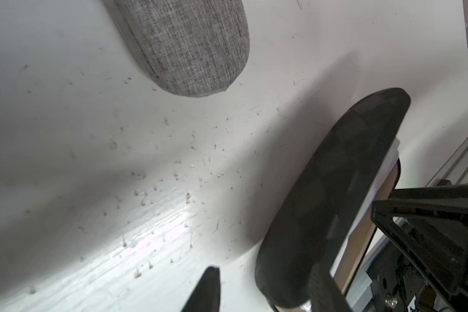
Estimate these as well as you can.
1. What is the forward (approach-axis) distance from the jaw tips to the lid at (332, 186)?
64 mm along the approach axis.
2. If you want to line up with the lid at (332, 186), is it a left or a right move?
Right for the lid at (332, 186).
